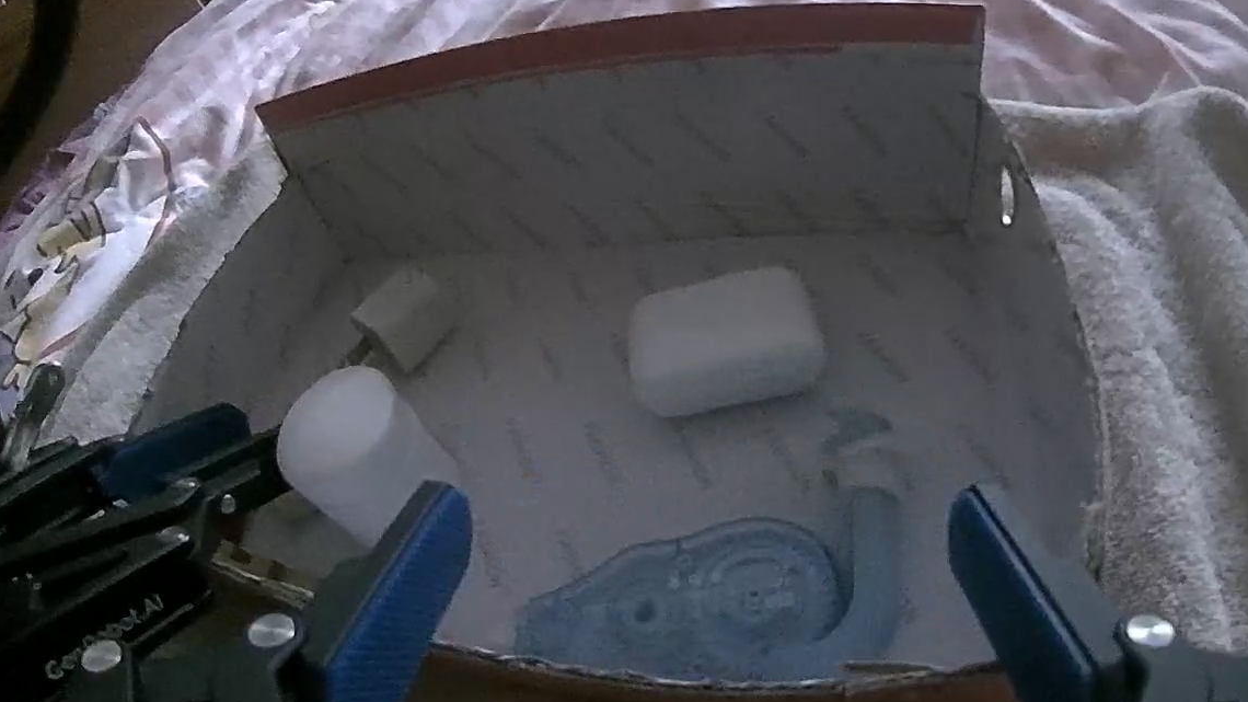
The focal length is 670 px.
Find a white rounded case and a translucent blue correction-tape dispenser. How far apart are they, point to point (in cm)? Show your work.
White rounded case: pixel (723, 337), depth ≈ 18.9 cm
Translucent blue correction-tape dispenser: pixel (723, 595), depth ≈ 14.4 cm
Difference in the image plane ≈ 5.8 cm
Depth difference = 18.9 - 14.4 = 4.5 cm
Distance = √(difference in the image plane² + depth difference²) = √(5.8² + 4.5²) = 7.3 cm
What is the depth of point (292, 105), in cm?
22.6
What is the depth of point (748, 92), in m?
0.202
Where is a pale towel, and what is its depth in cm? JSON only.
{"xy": [1226, 348], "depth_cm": 16.4}
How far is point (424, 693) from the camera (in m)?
0.144
